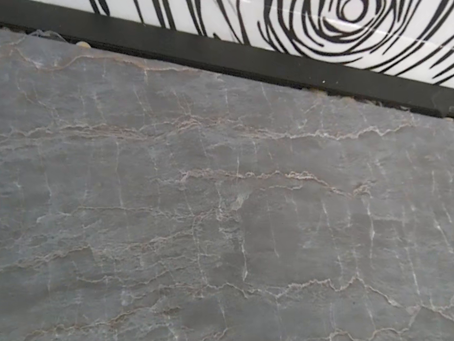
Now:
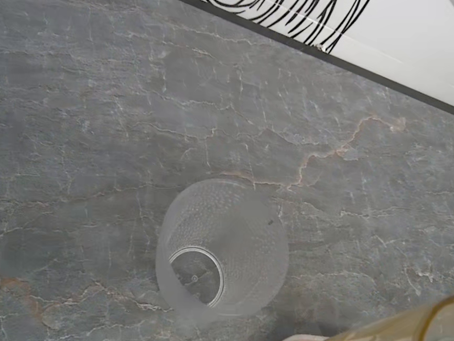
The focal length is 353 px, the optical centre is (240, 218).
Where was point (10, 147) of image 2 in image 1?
out of view
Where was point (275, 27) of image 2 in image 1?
[411, 72]
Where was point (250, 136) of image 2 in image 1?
[396, 333]
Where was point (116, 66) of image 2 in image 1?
[163, 249]
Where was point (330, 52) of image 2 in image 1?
out of view
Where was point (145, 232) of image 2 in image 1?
out of view
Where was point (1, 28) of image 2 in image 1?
out of view
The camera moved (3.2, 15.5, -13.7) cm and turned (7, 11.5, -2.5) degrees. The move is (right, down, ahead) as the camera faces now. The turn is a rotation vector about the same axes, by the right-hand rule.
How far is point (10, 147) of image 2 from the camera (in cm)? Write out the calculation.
In image 1: out of view, so can't triangulate
Depth ≈ 24.5 cm
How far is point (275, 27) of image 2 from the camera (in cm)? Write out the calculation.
In image 1: (411, 72)
Lens distortion: small, but non-square pixels can throw off triangulation
Depth ≈ 42.9 cm
